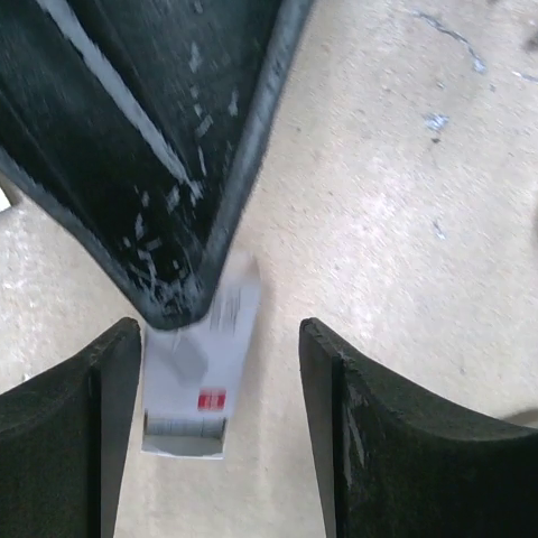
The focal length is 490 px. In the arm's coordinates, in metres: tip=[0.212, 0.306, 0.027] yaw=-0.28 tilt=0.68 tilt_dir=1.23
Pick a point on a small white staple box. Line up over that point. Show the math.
Small white staple box: at (194, 355)
Where the gripper would land: (217, 307)
Gap right in the picture ~ -0.008 m
Gap up in the picture ~ -0.009 m
Picture right, in the arm's axes = (cos(yaw), sin(yaw)) = (cos(-0.28), sin(-0.28)) = (0.961, -0.276)
Picture up, in the arm's axes = (-sin(yaw), cos(yaw)) = (0.276, 0.961)
Move = gap right * picture right + gap up * picture up = -0.008 * (0.961, -0.276) + (-0.009) * (0.276, 0.961) = (-0.010, -0.006) m
Target = tip + move = (0.212, 0.306) + (-0.010, -0.006) = (0.202, 0.300) m
Distance to move = sqrt((-0.010)**2 + (-0.006)**2) = 0.012 m
Already lined up (within 0.02 m)? 0.012 < 0.02, so yes
